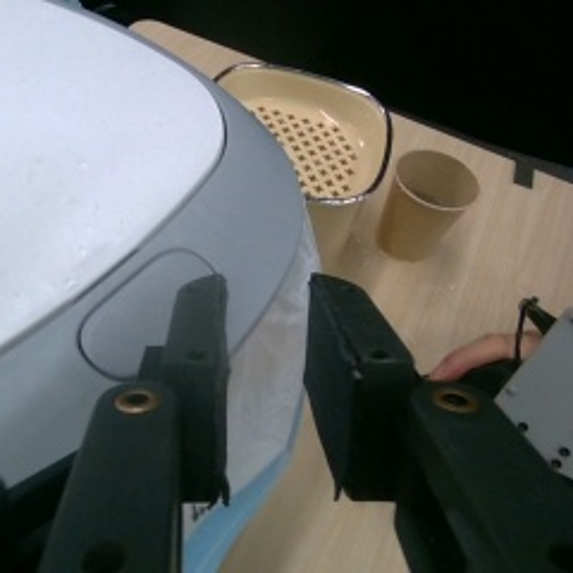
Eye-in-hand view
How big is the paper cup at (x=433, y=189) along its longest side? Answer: It's about 0.095 metres long.
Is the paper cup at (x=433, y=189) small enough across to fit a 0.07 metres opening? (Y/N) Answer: Y
